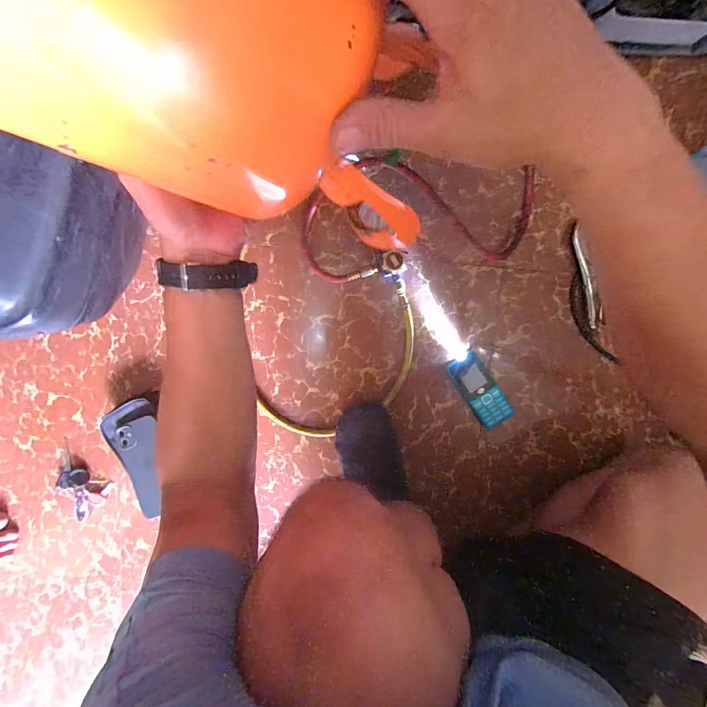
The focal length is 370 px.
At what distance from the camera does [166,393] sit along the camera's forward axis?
346 millimetres

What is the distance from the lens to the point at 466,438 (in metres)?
0.62

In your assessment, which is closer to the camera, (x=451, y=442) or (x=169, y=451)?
(x=169, y=451)

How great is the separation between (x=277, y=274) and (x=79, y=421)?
420mm

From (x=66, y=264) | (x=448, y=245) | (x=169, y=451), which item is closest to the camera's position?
(x=169, y=451)

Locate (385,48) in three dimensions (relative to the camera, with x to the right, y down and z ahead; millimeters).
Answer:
(17, -156, 187)

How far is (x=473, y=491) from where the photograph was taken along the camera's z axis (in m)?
0.63

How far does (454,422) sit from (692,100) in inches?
24.29

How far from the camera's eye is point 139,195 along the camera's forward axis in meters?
0.28

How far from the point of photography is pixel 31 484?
64.1 cm

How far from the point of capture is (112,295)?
492mm

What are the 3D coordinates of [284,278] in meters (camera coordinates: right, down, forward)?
(-0.111, -0.120, 0.583)

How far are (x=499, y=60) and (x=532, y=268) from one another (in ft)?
1.49

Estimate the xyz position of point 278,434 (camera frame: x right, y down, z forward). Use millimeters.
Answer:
(-126, 136, 615)

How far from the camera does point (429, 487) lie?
2.052 feet

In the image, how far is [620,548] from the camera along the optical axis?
1.574 feet

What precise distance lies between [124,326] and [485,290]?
0.59m

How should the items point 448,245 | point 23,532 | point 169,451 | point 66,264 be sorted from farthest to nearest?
1. point 23,532
2. point 448,245
3. point 66,264
4. point 169,451

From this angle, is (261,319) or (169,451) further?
(261,319)

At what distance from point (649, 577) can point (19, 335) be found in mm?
779

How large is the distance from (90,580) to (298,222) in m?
0.74

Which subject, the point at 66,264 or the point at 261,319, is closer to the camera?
the point at 66,264

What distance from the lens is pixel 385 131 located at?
0.19 meters
